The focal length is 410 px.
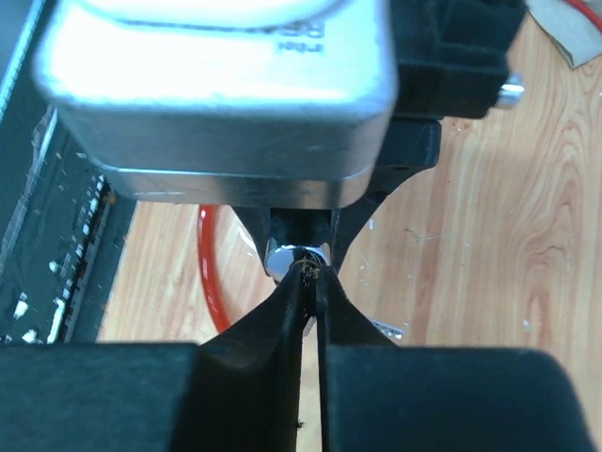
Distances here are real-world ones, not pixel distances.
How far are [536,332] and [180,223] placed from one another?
1.043 ft

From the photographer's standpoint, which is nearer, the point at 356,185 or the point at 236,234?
the point at 356,185

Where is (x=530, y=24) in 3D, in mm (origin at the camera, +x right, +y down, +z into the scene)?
(219, -192, 366)

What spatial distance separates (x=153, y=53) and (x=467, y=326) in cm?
33.5

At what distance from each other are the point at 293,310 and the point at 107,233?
0.329 meters

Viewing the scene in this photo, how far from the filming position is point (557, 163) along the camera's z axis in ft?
1.116

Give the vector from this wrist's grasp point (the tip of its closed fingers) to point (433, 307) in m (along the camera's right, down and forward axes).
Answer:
(0.105, 0.049, 0.182)

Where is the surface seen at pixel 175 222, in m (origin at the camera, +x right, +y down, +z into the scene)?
(-0.112, -0.003, 0.371)

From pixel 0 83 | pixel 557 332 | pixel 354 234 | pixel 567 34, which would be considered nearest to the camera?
pixel 354 234

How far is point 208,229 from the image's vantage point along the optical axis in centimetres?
36.5

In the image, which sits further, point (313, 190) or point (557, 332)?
point (557, 332)

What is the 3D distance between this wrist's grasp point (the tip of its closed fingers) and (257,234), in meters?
0.036

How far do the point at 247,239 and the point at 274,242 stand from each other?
0.208m

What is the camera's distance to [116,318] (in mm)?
361

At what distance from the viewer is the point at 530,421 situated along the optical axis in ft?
0.097

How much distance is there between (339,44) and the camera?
4.4cm

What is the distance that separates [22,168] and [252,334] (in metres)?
0.405

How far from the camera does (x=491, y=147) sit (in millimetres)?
350

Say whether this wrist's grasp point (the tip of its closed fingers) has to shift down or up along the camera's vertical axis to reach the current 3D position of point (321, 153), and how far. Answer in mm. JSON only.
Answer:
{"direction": "up", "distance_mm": 28}

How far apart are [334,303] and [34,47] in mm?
461

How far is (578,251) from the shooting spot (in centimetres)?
32.4

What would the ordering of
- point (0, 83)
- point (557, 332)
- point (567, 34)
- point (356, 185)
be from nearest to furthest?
1. point (356, 185)
2. point (557, 332)
3. point (567, 34)
4. point (0, 83)

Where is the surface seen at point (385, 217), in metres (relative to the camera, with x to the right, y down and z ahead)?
(0.074, -0.008, 0.350)

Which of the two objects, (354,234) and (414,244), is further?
(414,244)

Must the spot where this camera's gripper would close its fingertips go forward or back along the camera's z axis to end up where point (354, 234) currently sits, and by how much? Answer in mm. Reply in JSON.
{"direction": "forward", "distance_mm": 20}

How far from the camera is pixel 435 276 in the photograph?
33.5 cm

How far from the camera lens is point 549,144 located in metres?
0.344
